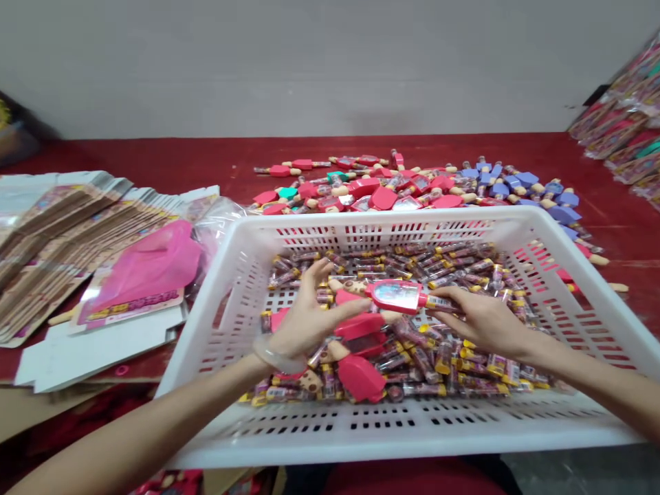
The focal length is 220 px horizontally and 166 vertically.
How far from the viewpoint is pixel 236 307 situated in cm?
40.5

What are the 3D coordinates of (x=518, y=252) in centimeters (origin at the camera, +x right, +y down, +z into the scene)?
(41.8, 1.5, 42.2)

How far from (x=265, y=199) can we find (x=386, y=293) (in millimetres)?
582

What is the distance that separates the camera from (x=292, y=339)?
225mm

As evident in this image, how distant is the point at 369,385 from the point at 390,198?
45.3 centimetres

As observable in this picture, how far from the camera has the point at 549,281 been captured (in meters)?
0.346

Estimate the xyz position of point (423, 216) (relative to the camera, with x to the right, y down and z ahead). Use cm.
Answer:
(19.0, -8.2, 41.4)

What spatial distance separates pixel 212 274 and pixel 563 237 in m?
0.584

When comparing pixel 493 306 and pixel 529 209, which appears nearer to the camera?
pixel 493 306

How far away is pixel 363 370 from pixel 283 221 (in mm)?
363

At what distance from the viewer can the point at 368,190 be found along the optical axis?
51.2 cm

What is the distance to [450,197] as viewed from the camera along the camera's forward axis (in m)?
0.490

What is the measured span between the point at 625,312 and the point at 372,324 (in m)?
0.350

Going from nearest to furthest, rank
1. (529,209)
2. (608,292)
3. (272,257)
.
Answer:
(608,292), (529,209), (272,257)

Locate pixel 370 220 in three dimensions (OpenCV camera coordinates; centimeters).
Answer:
(8.5, -7.2, 43.1)

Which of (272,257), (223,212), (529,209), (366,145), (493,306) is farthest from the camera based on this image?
(366,145)

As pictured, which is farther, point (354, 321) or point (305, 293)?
point (354, 321)

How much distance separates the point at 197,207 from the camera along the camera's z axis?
0.735 meters

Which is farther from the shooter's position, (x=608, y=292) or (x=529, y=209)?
(x=529, y=209)

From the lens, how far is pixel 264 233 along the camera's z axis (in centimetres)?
49.6

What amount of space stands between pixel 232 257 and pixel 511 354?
16.92 inches

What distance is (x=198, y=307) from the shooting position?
34.0 cm

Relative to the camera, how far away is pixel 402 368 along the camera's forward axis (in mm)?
376
